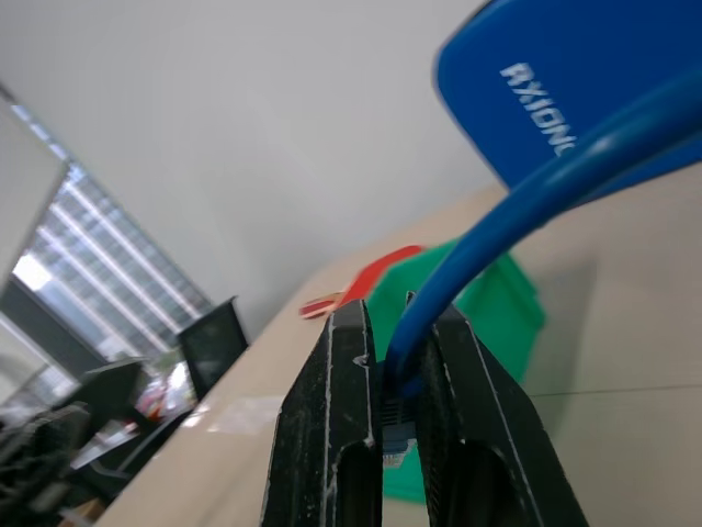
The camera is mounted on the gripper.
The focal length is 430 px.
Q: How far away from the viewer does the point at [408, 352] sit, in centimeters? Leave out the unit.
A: 7.3
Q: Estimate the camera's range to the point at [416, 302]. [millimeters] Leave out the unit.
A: 68
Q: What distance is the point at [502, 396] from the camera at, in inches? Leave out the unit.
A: 2.5
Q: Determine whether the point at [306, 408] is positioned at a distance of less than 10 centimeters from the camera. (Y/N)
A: Y
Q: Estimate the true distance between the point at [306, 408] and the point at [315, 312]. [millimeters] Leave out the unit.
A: 612
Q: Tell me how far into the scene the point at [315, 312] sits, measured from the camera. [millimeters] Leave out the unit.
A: 671
